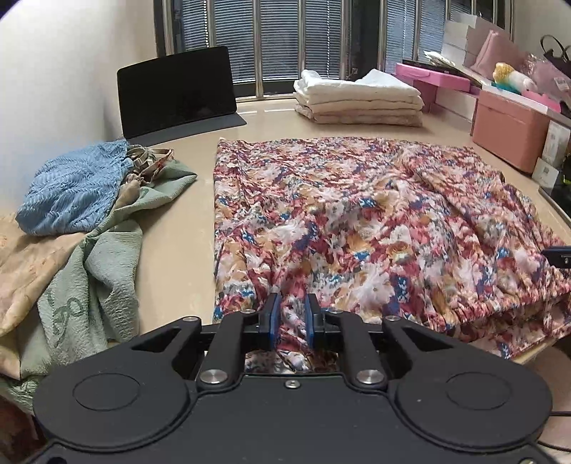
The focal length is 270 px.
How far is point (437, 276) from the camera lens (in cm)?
14.7

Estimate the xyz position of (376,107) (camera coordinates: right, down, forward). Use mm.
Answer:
(171, -259, 477)

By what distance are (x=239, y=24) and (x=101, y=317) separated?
0.80 meters

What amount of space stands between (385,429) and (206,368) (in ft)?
0.15

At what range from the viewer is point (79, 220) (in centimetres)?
20.3

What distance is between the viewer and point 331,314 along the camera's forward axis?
10.4 cm

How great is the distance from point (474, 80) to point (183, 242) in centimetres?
75.7

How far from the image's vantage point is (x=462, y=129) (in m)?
0.54

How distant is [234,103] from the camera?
0.58 m

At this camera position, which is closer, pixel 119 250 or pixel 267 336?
pixel 267 336

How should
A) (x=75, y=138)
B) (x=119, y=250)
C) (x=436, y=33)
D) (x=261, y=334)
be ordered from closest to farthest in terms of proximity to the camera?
(x=261, y=334), (x=119, y=250), (x=75, y=138), (x=436, y=33)

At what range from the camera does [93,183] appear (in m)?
0.23

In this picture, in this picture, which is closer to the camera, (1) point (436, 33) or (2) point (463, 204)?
(2) point (463, 204)

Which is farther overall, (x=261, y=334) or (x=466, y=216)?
(x=466, y=216)

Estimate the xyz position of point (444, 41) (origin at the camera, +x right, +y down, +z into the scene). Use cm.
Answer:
(50.0, -63.8, 59.2)

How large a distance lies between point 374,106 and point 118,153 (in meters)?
0.47

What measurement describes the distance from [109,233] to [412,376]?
0.743 ft

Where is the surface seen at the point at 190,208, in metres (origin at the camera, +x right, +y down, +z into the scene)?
(-0.109, -0.029, 0.269)

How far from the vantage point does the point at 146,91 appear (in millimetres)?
491

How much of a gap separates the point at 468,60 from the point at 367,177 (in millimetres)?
644

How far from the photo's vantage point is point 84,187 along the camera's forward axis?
0.22 metres

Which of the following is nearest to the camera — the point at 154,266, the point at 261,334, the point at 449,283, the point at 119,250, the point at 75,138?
the point at 261,334

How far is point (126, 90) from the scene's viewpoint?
0.47 m
